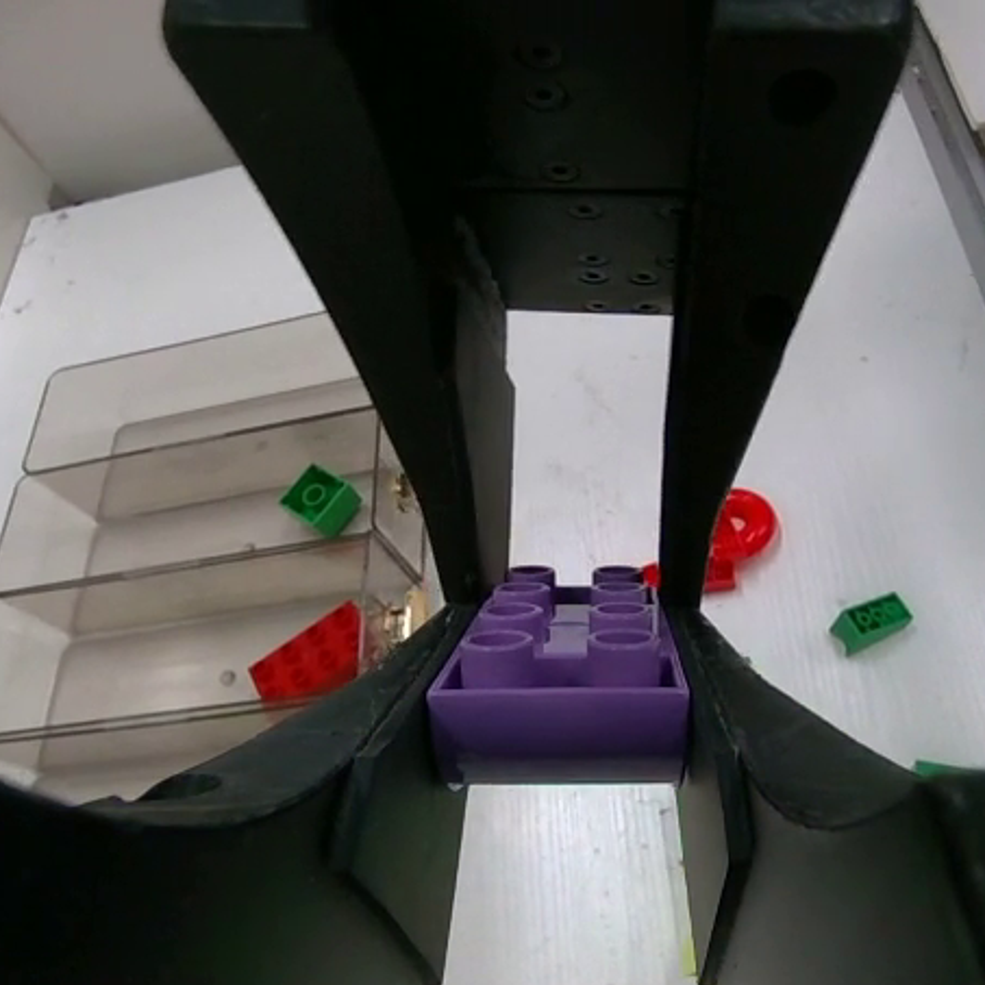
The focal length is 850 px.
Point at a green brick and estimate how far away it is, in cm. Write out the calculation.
Location: (322, 499)
Opposite edges: (305, 522), (341, 479)
Size in the image = √((341 − 305)² + (522 − 479)²) = 56 px
Actual size ≈ 3.3 cm
Distance from the camera = focal length × actual size / size in the image = 850 × 3.3 / 56 = 50.1 cm
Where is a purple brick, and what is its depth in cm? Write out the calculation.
Location: (540, 701)
Opposite edges: (440, 674), (681, 674)
Size in the image = 681 − 440 = 241 px
Actual size ≈ 3.2 cm
Distance from the camera = focal length × actual size / size in the image = 850 × 3.2 / 241 = 11.3 cm
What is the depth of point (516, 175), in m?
0.13
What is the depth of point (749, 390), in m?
0.13
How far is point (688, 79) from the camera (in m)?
0.11
